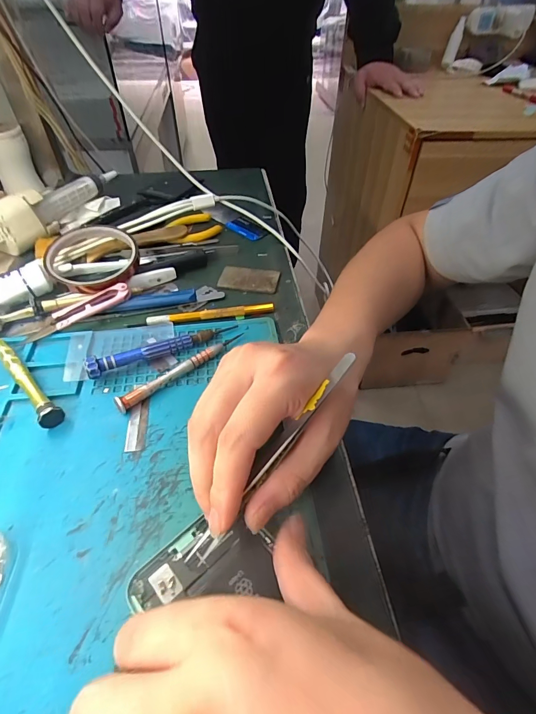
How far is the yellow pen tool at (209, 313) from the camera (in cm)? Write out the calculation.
Edge pixels: (145, 321), (274, 308)
Actual span across the view ≈ 11.7 cm
Apparent span = √((274 − 145)² + (321 − 308)²) = 130 px
Focal length ≈ 370 px
Depth = focal length × actual span / apparent span = 370 × 11.7 / 130 = 33.3 cm
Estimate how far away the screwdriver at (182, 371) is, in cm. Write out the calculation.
Edge pixels: (115, 403), (242, 335)
Actual span across the view ≈ 11.3 cm
Apparent span = √((242 − 115)² + (403 − 335)²) = 144 px
Depth = focal length × actual span / apparent span = 370 × 11.3 / 144 = 29.0 cm
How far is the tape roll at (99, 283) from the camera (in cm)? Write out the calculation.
Edge pixels: (43, 259), (139, 259)
Actual span across the view ≈ 9.6 cm
Apparent span = 139 − 43 = 96 px
Depth = focal length × actual span / apparent span = 370 × 9.6 / 96 = 37.0 cm
